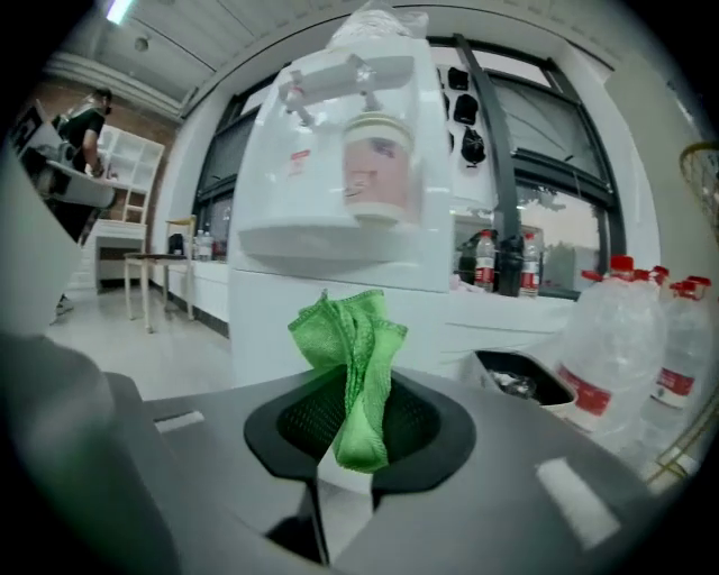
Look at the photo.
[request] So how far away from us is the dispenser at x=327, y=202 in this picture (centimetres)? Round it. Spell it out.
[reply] nineteen centimetres
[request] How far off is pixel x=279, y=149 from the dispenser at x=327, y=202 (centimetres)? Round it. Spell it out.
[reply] fifteen centimetres
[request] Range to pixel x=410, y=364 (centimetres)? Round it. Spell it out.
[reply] fifteen centimetres
